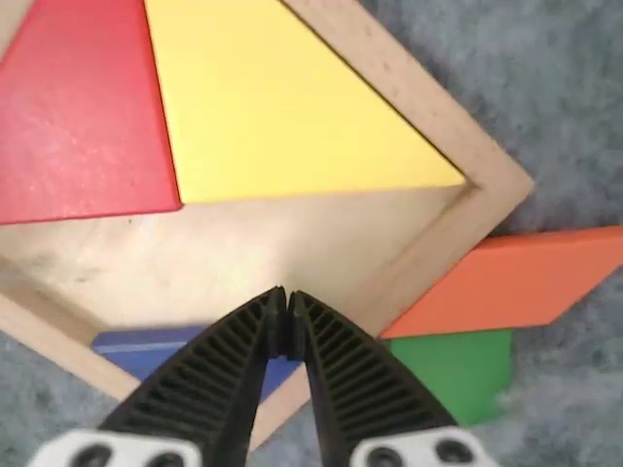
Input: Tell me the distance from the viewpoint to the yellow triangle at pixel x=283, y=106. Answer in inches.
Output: 4.1 inches
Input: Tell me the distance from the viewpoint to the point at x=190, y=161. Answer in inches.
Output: 4.2 inches
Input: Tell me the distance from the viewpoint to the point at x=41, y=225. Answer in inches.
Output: 4.6 inches
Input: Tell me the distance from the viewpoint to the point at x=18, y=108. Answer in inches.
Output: 4.0 inches
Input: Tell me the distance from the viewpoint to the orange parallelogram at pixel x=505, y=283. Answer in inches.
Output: 4.6 inches
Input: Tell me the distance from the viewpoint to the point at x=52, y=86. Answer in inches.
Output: 3.9 inches
